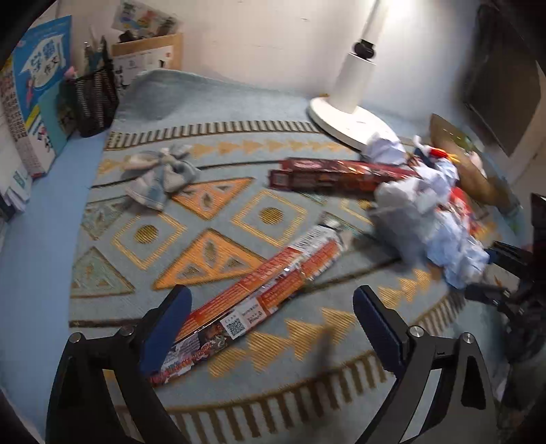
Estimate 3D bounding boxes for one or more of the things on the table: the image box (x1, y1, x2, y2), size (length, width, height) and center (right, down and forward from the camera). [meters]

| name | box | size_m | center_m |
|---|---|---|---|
| blue white bow | [124, 145, 199, 211] | [0.072, 0.063, 0.017] | [-0.099, -0.042, 0.162] |

